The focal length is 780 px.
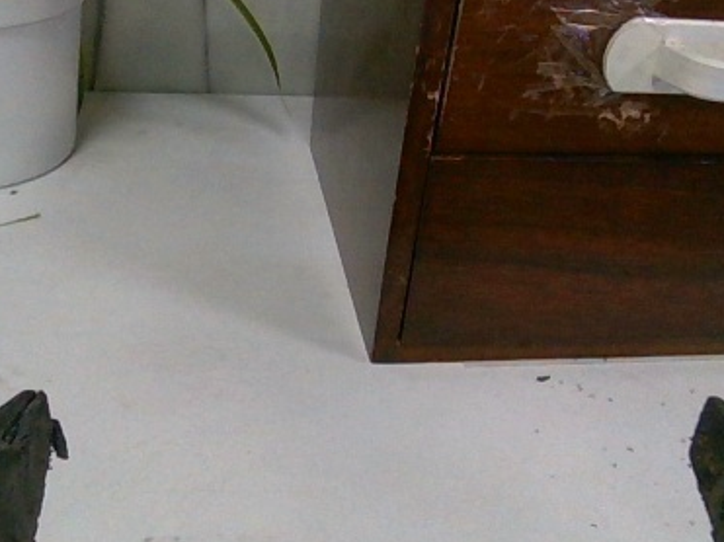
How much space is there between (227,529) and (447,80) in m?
0.194

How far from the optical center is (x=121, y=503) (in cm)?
29.9

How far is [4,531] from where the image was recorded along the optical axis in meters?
0.084

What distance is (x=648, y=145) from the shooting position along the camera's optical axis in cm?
34.0

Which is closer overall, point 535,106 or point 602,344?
point 535,106

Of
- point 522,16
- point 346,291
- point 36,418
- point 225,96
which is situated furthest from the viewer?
point 225,96

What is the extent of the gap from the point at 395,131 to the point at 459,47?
4.7 centimetres

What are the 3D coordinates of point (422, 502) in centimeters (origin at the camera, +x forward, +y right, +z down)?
(32.0, 2.4, 9.4)

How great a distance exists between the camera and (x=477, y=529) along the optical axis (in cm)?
31.2

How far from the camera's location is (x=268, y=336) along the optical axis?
0.399 meters

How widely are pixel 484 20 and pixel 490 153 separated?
56 millimetres

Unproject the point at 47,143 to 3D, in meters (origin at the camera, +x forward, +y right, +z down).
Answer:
(0.507, -0.211, -0.086)

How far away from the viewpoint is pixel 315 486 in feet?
1.048

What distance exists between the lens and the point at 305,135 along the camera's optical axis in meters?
0.623

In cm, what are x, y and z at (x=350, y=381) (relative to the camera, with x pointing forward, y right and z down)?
(37.7, -0.6, 5.3)

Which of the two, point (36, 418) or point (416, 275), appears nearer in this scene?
point (36, 418)

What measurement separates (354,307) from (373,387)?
0.063m

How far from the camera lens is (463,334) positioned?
15.11 inches

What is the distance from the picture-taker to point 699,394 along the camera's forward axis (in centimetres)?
39.8

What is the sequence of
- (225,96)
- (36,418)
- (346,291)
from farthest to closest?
(225,96) → (346,291) → (36,418)

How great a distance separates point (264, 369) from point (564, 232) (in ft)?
0.504

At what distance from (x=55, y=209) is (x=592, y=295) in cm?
32.6

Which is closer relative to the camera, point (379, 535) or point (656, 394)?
point (379, 535)
